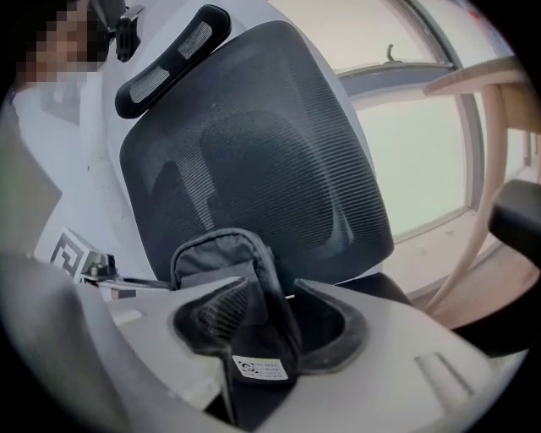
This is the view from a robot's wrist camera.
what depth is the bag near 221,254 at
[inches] Approx. 5.2 in.
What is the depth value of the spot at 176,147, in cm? Approx. 17.5 cm.
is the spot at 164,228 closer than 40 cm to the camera Yes.
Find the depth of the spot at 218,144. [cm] Approx. 15.9 cm.
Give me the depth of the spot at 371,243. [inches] Approx. 5.9 in.
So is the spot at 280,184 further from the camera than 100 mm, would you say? Yes.
